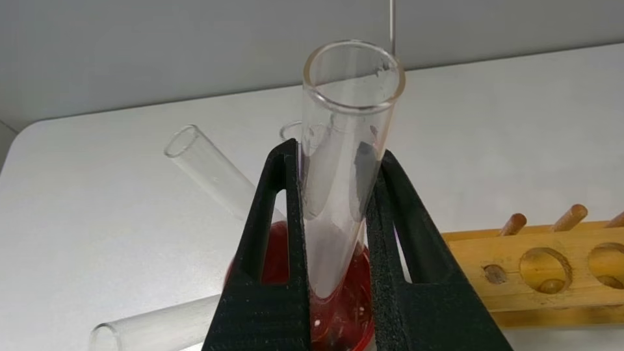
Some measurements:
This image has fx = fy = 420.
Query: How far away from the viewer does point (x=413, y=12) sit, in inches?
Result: 12.7
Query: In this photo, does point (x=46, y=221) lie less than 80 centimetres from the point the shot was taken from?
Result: yes
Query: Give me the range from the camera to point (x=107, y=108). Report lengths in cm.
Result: 41.8
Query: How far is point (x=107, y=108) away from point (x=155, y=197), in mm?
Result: 126
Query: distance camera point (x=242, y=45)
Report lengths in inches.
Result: 13.7
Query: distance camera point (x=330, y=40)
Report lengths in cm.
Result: 34.6
